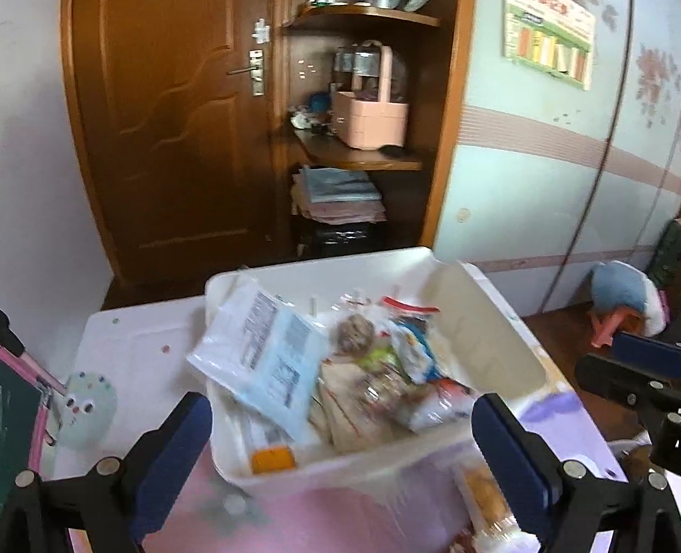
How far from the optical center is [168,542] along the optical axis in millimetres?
207

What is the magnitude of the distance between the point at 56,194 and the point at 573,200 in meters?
1.973

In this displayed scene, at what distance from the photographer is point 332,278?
0.425 meters

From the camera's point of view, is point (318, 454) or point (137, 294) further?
point (137, 294)

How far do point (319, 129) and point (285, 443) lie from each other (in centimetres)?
102.7

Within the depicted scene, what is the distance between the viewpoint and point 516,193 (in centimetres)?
98.2

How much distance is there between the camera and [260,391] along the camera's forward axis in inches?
10.81

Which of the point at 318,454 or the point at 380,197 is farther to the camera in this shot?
the point at 380,197

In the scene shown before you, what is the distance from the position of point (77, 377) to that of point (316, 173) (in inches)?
44.24

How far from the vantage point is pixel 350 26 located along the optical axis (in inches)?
38.90

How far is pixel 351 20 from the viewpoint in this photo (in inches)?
31.27

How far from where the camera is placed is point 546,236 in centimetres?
114.9

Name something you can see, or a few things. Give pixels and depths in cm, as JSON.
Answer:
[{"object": "small dark red-brown wrapper", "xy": [456, 552], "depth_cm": 20.7}, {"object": "pink cartoon-print table cover", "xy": [285, 547], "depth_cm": 22.3}]

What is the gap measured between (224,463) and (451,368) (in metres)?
0.295

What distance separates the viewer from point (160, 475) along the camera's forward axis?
6.8cm

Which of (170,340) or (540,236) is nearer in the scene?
(170,340)

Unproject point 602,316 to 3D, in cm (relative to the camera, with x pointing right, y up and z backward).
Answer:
(131.1, -16.8, -131.1)

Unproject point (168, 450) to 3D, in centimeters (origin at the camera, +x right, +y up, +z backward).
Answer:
(-4.7, -4.6, -7.5)
